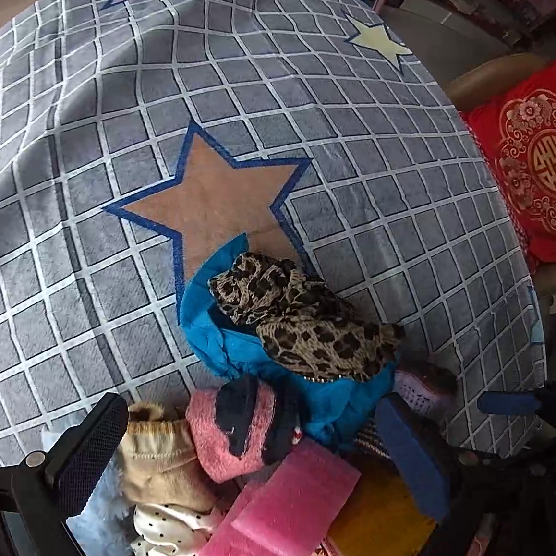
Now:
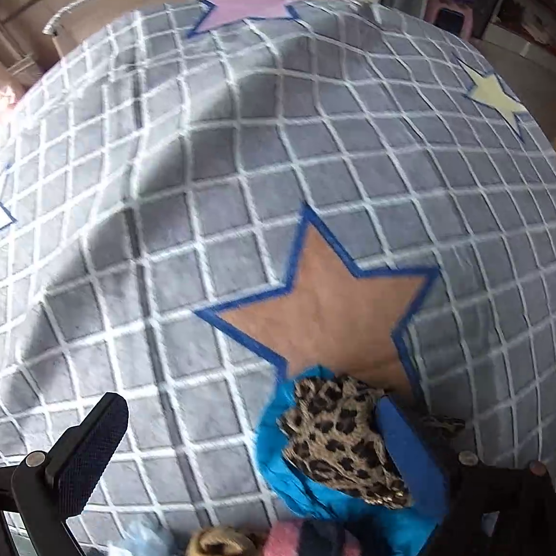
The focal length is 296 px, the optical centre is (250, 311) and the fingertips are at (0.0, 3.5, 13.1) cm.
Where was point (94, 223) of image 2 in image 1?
[23, 150]
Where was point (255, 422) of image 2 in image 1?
[160, 290]
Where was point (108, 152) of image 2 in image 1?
[32, 103]
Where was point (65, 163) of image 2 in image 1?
out of view
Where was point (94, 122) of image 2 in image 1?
[21, 82]
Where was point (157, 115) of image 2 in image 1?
[75, 69]
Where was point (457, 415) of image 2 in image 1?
[347, 275]
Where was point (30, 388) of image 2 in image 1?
out of view
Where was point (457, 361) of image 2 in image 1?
[336, 229]
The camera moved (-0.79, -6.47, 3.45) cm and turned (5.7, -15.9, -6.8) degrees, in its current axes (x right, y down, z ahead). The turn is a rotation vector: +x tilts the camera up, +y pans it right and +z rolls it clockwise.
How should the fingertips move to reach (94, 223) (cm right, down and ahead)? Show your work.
In image 1: (23, 150)
Lens distortion: too large to triangulate
Depth ≈ 16.7 cm
Right of the camera ≈ -10.1 cm
Down from the camera ≈ -5.7 cm
From the fingertips = (right, down, depth) - fingertips = (-10.1, -5.7, 16.7) - (0.0, 3.5, 13.1) = (-10.1, -9.2, 3.6) cm
Is that point where the fingertips would close? no
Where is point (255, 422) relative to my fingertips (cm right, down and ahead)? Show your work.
In image 1: (160, 290)
Lens distortion: too large to triangulate
Depth ≈ 16.9 cm
Right of the camera ≈ 0.3 cm
Down from the camera ≈ 6.7 cm
From the fingertips = (right, down, depth) - fingertips = (0.3, 6.7, 16.9) - (0.0, 3.5, 13.1) = (0.3, 3.2, 3.8) cm
Is that point where the fingertips would close? no
